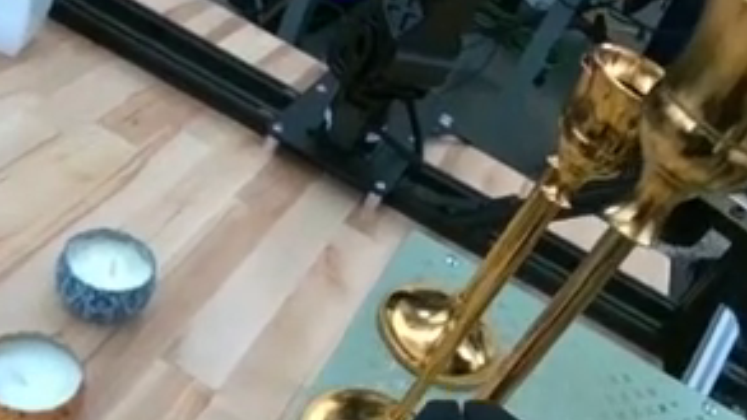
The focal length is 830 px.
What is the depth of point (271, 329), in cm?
63.1
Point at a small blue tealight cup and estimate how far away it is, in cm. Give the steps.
Pixel: (105, 263)
Opposite edges: (57, 277), (156, 277)
Span in pixels = 156 - 57 = 99 px
Actual span ≈ 6.3 cm
Depth = focal length * actual span / span in pixels = 830 * 6.3 / 99 = 52.8 cm
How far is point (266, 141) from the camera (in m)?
0.820
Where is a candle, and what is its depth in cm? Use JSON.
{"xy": [24, 380], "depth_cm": 47.2}
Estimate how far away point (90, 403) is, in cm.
51.7
